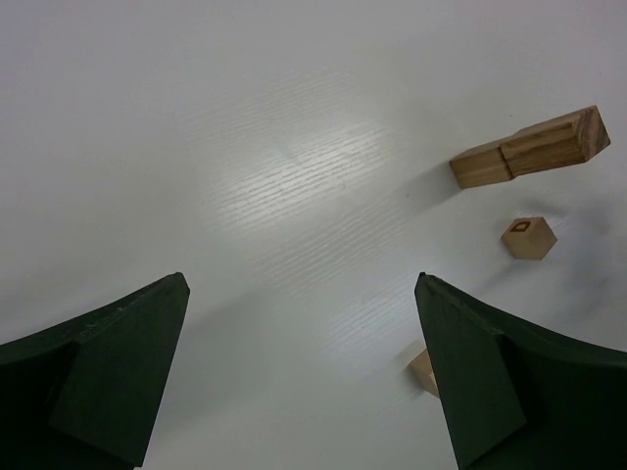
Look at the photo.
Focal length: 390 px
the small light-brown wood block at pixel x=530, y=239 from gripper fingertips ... 11.3 in.
